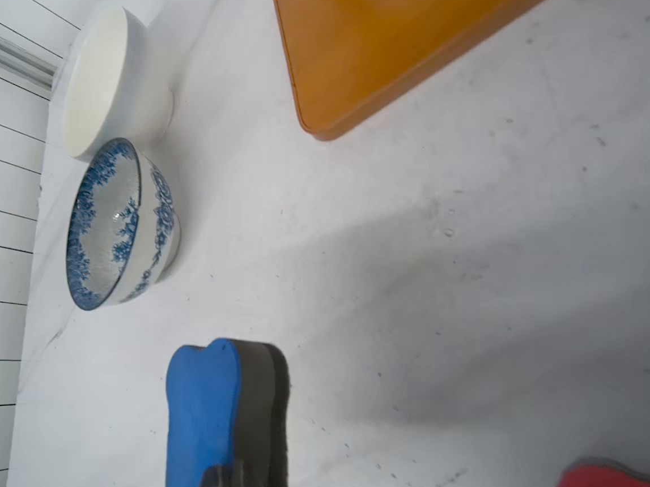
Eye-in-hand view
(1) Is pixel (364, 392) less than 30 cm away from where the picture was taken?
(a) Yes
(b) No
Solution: (a) Yes
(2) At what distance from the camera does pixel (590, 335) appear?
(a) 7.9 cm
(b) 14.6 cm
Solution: (b) 14.6 cm
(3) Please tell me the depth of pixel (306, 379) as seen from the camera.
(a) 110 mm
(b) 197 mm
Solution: (b) 197 mm
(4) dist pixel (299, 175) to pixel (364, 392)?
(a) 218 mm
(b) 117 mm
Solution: (b) 117 mm
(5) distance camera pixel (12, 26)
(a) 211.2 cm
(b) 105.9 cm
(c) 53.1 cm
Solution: (c) 53.1 cm
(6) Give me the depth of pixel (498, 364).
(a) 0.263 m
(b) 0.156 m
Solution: (b) 0.156 m
